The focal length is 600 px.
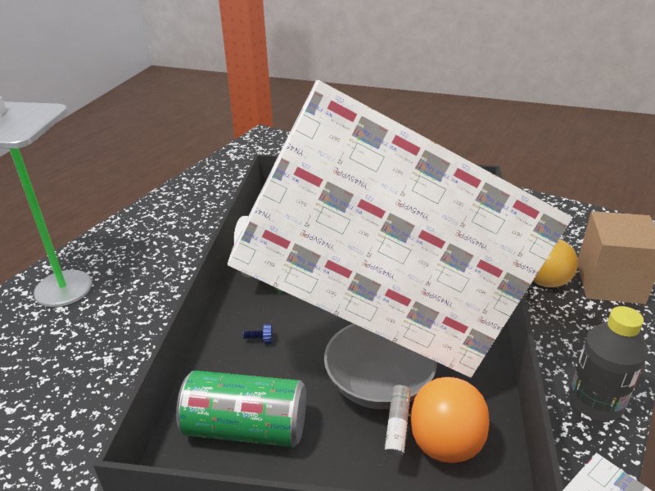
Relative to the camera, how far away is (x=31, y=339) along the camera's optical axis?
76.0 cm

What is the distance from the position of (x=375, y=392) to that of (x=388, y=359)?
0.05m

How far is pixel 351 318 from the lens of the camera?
606mm

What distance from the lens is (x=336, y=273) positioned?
592 mm

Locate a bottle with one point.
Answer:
(609, 366)

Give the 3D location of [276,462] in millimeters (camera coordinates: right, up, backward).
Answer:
(-52, -219, -604)

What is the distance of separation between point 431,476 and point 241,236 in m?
0.30

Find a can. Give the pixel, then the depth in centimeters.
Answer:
[241,408], 58.7 centimeters

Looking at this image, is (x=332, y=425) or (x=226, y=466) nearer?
(x=226, y=466)

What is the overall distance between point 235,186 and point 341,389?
0.54 m

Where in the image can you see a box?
(395,232)

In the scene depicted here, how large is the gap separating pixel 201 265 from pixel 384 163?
11.99 inches

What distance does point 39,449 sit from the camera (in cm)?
62.5

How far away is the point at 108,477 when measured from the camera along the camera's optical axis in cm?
53.0

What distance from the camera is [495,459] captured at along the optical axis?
60.2 centimetres

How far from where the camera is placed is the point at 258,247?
1.901ft

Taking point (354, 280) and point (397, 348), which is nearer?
point (354, 280)

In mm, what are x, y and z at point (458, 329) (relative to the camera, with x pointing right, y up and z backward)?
(135, -86, -617)

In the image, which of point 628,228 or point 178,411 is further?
point 628,228

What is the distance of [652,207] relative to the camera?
2.39m
